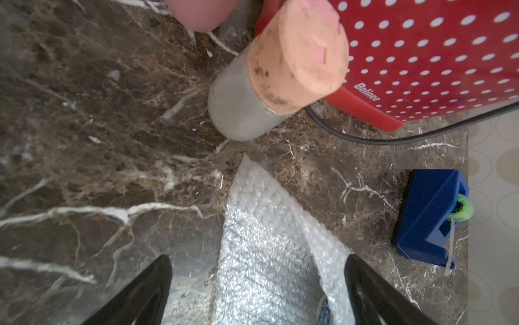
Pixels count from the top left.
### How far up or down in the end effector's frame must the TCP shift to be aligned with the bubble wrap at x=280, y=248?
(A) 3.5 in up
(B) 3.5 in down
B

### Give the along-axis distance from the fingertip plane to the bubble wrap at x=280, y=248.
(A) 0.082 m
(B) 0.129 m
A

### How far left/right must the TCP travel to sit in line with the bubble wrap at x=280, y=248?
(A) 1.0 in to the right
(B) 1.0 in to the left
A

